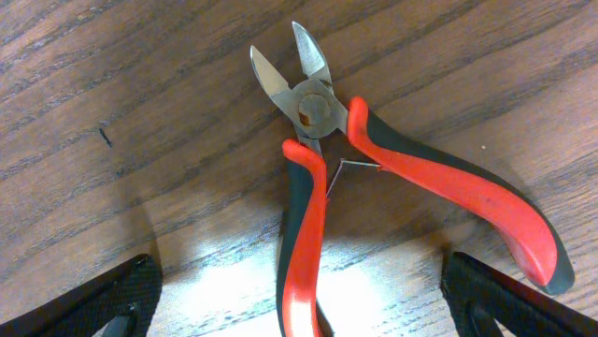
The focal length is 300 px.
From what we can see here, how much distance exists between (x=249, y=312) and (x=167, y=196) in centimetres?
4.6

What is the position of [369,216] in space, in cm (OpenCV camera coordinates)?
(2.2, 1.5, 9.2)

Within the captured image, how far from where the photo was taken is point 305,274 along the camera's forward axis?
3.28 inches

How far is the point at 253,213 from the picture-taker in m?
0.093

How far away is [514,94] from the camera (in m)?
0.085

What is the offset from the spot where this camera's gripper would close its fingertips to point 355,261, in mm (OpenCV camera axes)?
(19, -5, 1)

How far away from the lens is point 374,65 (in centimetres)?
8.3

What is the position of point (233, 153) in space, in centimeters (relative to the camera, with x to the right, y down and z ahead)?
(-1.8, -0.4, 8.9)

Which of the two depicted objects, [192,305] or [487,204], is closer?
[487,204]

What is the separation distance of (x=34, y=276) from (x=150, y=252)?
41 mm

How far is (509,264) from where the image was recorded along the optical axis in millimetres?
95

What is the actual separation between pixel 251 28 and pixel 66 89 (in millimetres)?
56

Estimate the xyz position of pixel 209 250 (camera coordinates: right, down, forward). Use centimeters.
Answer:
(-2.7, 2.6, 9.5)

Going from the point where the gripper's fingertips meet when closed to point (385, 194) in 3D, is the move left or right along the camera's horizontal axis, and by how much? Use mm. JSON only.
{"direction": "right", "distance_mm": 27}

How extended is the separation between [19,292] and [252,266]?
7.8 centimetres

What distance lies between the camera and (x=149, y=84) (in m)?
0.085

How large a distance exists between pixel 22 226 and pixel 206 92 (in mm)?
73

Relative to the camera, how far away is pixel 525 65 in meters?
0.083

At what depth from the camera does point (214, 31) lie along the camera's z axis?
8.2 centimetres

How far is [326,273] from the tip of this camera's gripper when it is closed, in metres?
0.010

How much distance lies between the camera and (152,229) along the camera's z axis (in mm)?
94
